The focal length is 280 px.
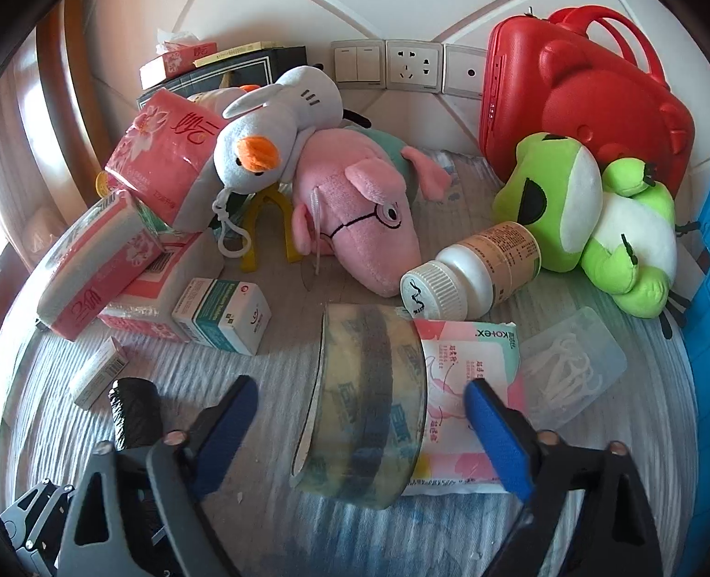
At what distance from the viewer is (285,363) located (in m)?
0.178

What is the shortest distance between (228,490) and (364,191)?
192 millimetres

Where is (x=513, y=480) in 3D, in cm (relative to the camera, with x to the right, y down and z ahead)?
(4.7, 5.7, 6.0)

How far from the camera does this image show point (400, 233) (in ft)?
0.592

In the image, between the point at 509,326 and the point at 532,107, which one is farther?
the point at 532,107

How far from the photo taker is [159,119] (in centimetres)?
14.9

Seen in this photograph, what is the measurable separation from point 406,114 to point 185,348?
16.95 inches

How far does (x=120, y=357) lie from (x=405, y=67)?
0.494 meters

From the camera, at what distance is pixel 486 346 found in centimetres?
12.6

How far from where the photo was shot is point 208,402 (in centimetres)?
16.0

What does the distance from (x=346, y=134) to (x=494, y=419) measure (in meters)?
0.185

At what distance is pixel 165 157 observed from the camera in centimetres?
14.9

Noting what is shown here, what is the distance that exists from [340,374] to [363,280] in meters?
0.097

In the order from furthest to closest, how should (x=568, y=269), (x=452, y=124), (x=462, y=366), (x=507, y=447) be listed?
(x=452, y=124)
(x=568, y=269)
(x=462, y=366)
(x=507, y=447)

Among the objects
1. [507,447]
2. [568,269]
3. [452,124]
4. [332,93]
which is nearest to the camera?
[507,447]

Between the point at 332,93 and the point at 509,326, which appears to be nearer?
the point at 509,326

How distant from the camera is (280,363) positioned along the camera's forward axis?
17.9 centimetres

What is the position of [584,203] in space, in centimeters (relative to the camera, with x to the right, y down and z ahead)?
(18.1, -7.1, 16.2)

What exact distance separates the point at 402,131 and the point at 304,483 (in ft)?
1.532

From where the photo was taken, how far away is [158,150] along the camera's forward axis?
5.86 inches

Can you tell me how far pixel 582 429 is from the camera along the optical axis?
125 millimetres

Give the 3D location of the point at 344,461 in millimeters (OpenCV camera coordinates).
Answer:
(-4, 62, 88)

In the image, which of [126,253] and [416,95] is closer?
[126,253]
